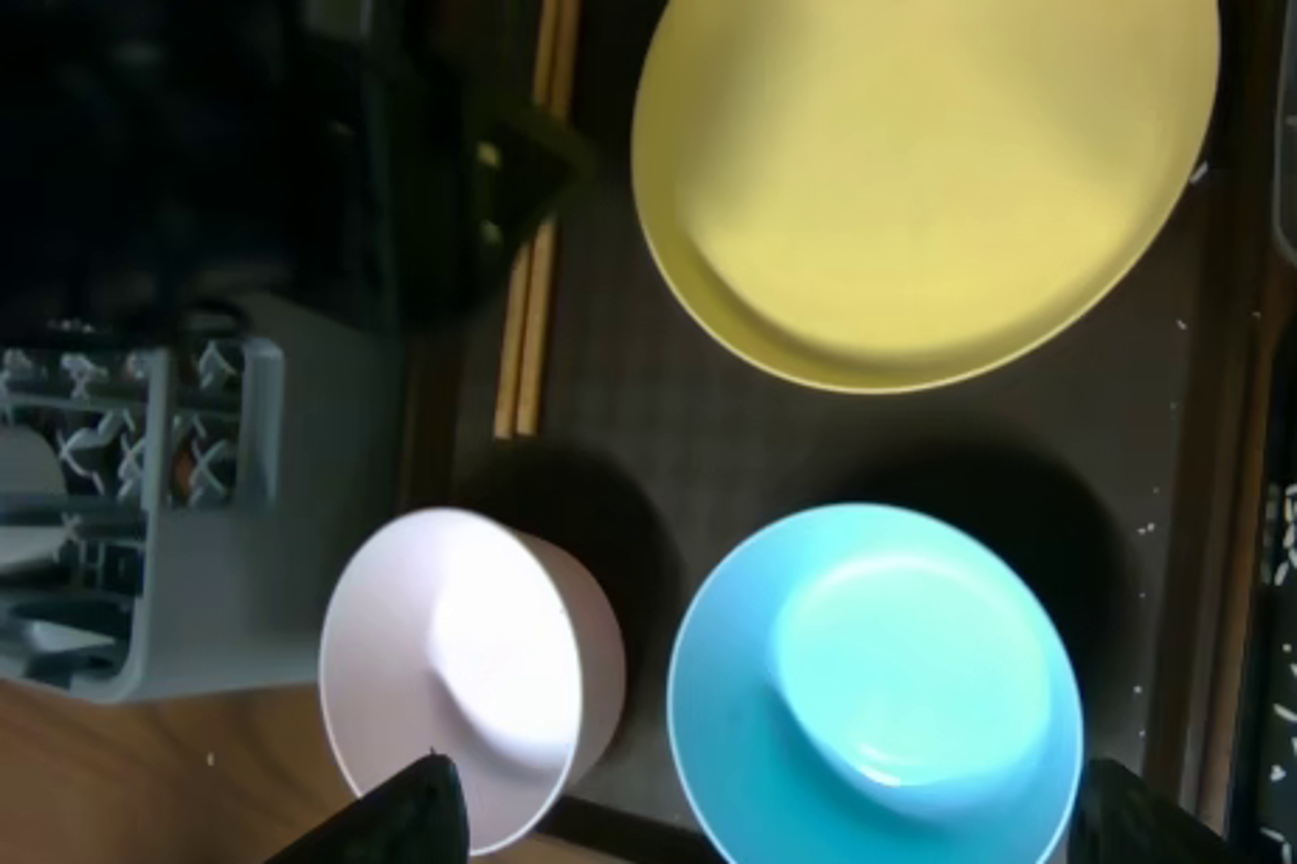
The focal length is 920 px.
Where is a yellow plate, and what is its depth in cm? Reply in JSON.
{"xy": [918, 156], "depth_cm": 29.5}
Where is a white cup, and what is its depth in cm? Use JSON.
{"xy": [474, 662], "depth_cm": 36.5}
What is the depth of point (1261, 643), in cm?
25.6
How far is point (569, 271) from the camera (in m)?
0.355
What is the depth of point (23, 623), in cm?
39.2
